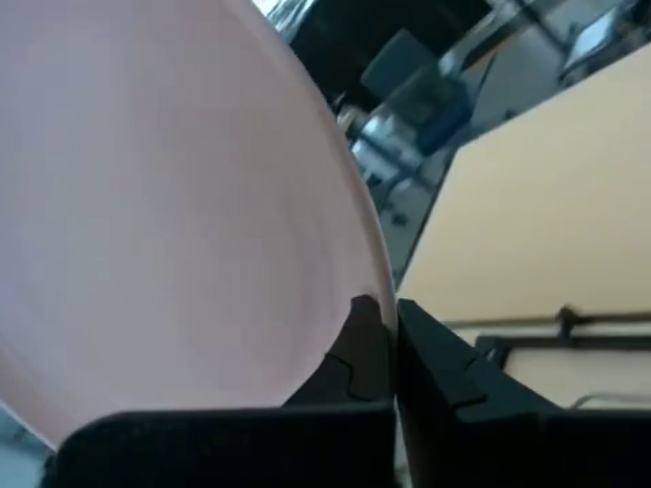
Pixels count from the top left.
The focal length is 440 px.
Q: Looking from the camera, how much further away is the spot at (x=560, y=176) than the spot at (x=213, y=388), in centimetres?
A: Around 85.6 centimeters.
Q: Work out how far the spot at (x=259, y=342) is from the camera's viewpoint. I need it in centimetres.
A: Around 14.8 centimeters.
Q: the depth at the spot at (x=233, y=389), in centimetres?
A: Around 15.9 centimeters.
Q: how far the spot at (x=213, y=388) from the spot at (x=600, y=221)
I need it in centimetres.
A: Around 88.9 centimeters.
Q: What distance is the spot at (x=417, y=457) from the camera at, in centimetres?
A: Around 8.1 centimeters.
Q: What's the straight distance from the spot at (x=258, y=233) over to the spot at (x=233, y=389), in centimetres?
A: Around 6.2 centimeters.
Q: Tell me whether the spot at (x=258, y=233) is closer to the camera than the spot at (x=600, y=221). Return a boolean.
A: True
